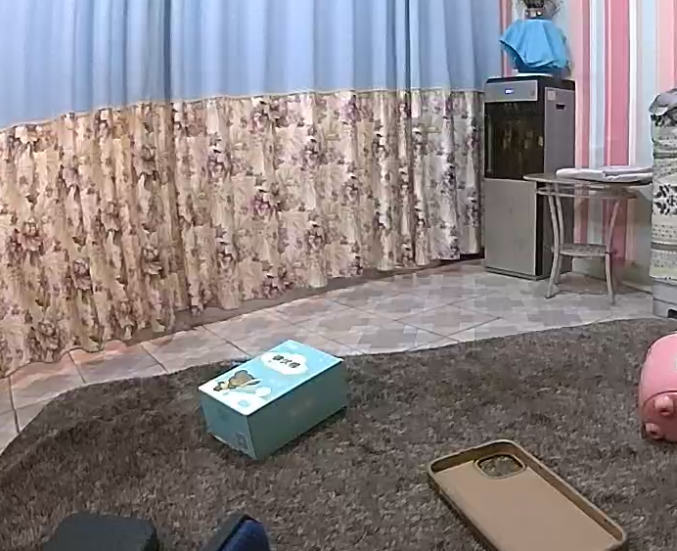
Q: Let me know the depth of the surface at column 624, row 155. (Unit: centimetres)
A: 266.4 cm.
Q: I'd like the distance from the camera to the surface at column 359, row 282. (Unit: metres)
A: 3.018 m.
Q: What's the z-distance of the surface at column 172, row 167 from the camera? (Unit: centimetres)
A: 243.6 cm.
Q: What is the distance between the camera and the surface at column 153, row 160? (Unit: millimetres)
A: 2356 mm.
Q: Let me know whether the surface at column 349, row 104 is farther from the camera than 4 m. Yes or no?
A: No.
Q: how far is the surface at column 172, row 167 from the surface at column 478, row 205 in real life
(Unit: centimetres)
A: 165.1 cm.
